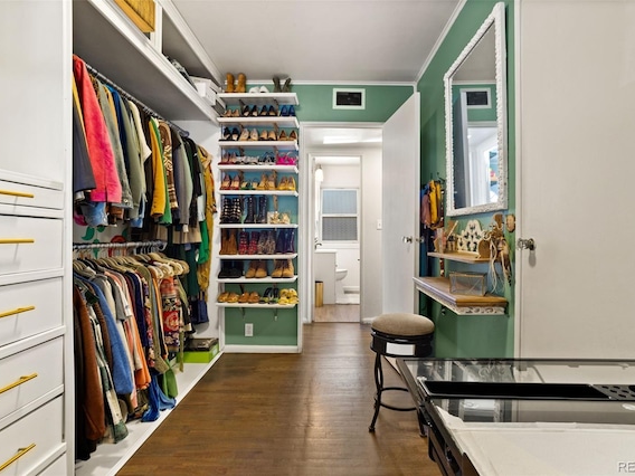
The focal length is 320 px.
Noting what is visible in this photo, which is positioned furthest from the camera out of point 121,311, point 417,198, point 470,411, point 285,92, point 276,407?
point 285,92

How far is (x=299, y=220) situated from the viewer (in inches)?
120

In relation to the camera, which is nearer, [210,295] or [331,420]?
[331,420]

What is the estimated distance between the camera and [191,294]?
2.84 metres

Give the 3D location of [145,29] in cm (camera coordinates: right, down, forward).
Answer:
(-92, -112, 175)

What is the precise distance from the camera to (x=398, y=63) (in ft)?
9.00

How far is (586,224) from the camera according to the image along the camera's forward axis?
3.26 feet

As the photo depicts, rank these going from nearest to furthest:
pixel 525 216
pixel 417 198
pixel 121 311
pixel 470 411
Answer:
pixel 470 411 < pixel 525 216 < pixel 121 311 < pixel 417 198

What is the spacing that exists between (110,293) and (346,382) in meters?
1.67

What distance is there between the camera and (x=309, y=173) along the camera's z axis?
13.7 feet

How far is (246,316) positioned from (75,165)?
209 centimetres

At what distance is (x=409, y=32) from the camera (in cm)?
233

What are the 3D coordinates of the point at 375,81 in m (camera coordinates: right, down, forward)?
(0.57, -1.53, 3.06)

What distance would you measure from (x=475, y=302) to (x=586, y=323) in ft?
1.46

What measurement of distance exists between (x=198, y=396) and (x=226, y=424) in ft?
1.43

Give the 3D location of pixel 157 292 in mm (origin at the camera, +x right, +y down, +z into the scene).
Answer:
(-979, 333, 1995)

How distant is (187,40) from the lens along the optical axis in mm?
2370

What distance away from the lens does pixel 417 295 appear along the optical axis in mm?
2405

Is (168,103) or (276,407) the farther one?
(168,103)

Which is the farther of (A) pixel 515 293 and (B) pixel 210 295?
(B) pixel 210 295

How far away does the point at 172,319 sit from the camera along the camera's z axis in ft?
7.05

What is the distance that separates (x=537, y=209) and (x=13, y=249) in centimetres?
187

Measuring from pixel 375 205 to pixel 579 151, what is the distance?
3351 mm
